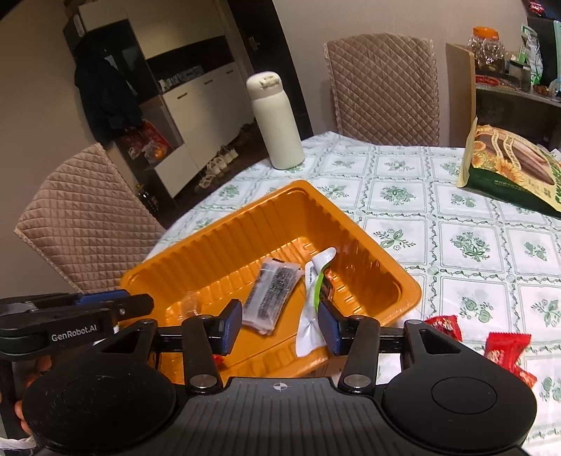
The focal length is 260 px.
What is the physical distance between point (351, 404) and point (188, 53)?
277.5cm

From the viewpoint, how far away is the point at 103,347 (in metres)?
0.064

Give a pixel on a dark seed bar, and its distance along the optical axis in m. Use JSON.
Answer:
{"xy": [274, 291], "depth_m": 0.269}

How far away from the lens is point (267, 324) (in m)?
0.248

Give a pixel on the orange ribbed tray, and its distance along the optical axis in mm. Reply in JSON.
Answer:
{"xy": [228, 241], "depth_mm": 319}

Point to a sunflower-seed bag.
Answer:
(512, 175)

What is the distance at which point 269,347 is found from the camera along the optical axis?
0.249 metres

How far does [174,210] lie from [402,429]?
2.235 meters

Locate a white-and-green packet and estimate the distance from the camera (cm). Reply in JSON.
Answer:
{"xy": [313, 291], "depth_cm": 25.1}

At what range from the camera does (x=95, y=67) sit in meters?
1.292

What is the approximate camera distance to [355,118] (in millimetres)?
951

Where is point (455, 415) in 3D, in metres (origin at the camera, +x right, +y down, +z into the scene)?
(0.038, 0.037, 0.038)

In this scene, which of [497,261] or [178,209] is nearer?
[497,261]

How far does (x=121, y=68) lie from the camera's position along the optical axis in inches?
60.53

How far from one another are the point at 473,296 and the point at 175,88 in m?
2.389

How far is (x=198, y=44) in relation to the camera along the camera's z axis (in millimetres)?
1966

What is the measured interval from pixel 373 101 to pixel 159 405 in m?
1.087

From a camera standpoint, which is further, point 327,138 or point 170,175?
point 170,175

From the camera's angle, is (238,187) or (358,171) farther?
(238,187)

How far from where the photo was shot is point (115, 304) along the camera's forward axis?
0.170 metres

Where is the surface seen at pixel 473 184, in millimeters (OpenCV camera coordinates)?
(280, -84, 298)
